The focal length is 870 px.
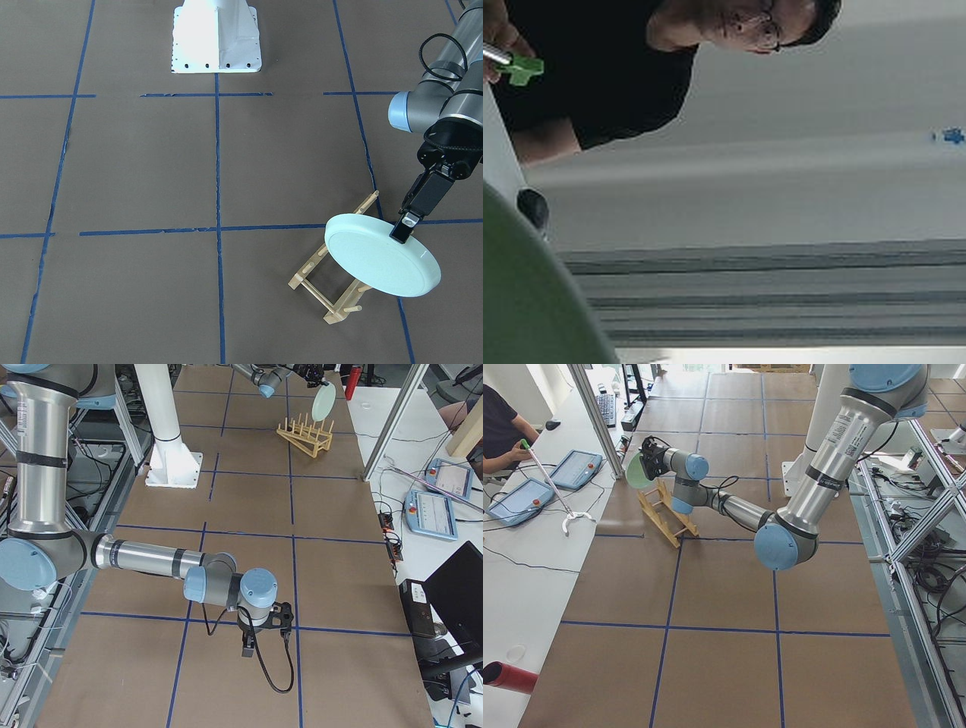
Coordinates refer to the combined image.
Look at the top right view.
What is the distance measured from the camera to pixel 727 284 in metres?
0.52

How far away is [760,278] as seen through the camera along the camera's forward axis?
1.707 feet

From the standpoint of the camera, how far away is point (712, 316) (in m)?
0.53

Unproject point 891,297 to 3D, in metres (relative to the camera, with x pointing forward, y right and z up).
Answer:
(0.504, 0.094, -0.064)

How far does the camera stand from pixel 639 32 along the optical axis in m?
1.40

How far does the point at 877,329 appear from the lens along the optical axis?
1.686ft

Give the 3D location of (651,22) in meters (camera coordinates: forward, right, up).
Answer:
(1.383, -0.118, 0.257)

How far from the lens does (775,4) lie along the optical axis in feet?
4.13

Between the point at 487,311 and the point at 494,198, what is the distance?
1.07 inches

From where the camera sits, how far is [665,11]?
136.6cm

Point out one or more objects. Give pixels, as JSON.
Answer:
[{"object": "operator", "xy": [619, 34]}]

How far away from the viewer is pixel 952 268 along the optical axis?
0.50 m
